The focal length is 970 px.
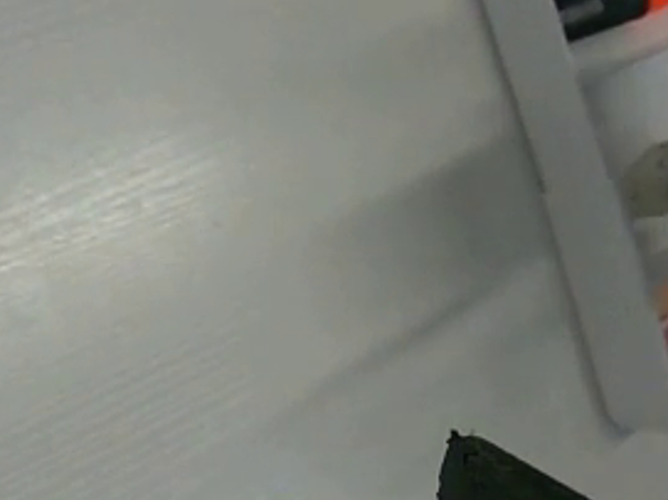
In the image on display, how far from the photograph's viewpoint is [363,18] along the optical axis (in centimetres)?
44.5

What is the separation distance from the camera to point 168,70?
0.38 metres

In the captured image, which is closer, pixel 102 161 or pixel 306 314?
pixel 102 161

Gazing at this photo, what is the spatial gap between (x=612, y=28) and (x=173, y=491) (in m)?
0.34

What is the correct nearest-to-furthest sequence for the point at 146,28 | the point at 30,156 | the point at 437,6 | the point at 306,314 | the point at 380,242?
the point at 30,156
the point at 146,28
the point at 306,314
the point at 380,242
the point at 437,6

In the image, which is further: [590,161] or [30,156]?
[590,161]

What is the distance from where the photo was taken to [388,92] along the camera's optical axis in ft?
1.47

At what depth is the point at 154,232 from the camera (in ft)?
1.22

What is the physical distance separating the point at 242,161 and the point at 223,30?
0.05 meters

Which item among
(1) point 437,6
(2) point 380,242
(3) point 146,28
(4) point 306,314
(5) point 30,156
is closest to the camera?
(5) point 30,156

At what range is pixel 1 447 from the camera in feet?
1.07

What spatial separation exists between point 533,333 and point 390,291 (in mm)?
91

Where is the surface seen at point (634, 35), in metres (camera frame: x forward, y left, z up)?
(0.549, -0.157, 0.112)

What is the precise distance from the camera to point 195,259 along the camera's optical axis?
1.252 feet

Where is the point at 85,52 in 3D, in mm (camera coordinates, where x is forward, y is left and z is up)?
(363, 94, 74)

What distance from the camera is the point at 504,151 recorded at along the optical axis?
0.49 meters

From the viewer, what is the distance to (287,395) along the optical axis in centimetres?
40.0

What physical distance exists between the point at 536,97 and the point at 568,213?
0.06 metres

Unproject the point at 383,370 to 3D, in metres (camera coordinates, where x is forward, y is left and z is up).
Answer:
(0.431, -0.021, -0.054)

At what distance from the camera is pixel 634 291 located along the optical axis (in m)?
0.48

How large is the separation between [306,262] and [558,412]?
0.541 feet

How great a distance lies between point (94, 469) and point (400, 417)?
0.481 ft

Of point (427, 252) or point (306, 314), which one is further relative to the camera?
point (427, 252)
